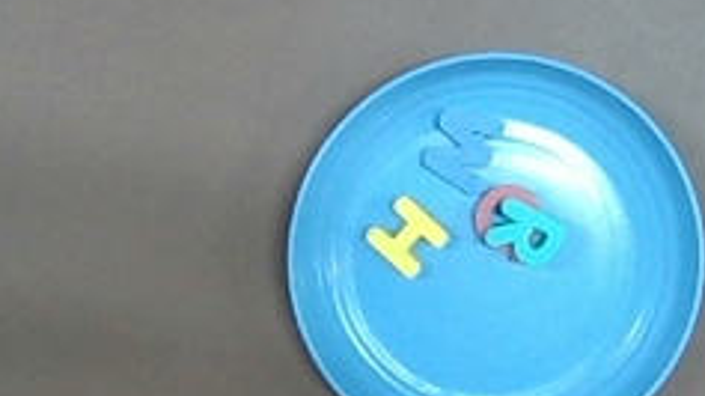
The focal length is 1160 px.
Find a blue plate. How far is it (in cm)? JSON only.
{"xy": [498, 242], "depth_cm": 56.0}
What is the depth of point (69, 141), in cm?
56.9
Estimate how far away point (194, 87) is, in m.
0.56
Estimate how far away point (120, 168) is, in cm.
57.1
